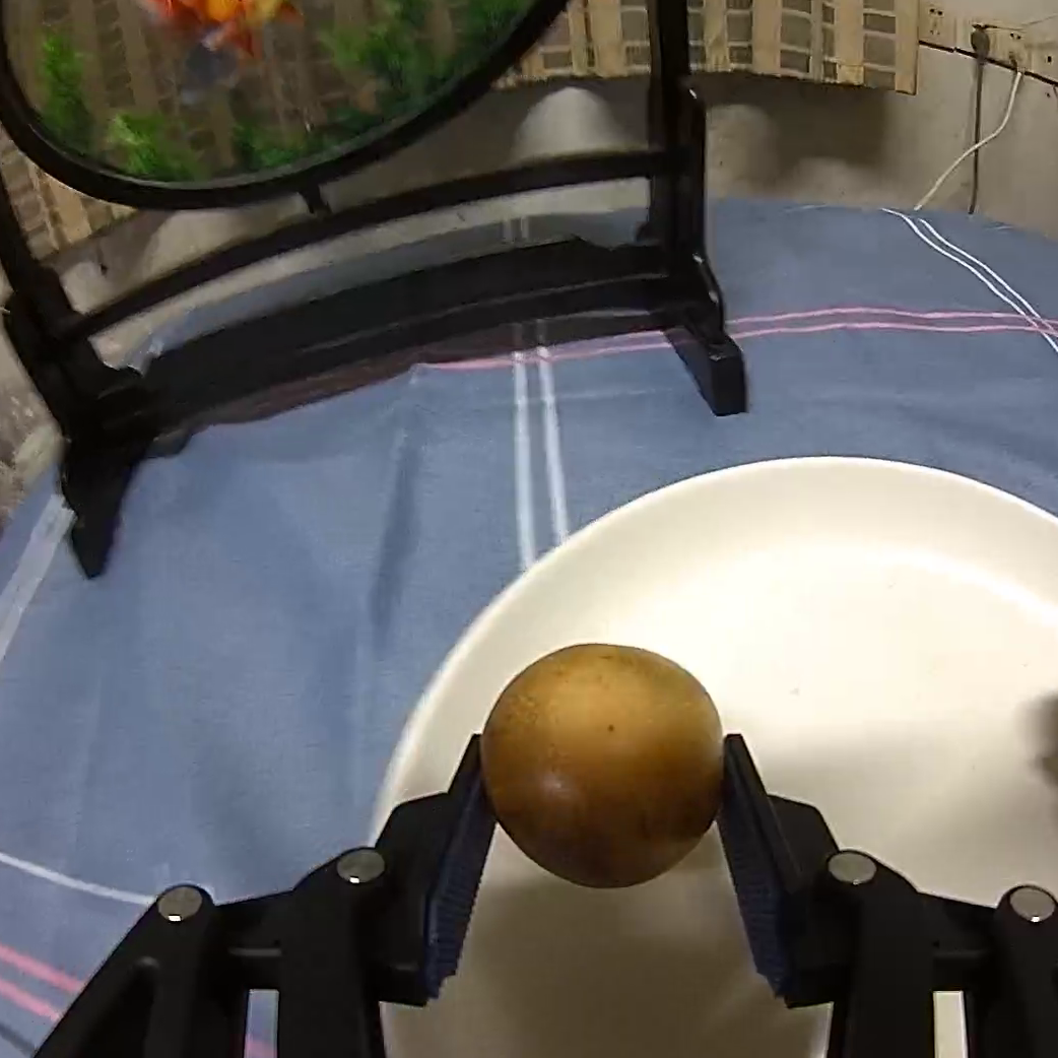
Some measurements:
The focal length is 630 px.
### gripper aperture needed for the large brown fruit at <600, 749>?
around 41mm

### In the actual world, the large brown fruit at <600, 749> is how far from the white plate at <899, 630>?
around 129mm

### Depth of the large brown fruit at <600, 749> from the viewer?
around 97mm

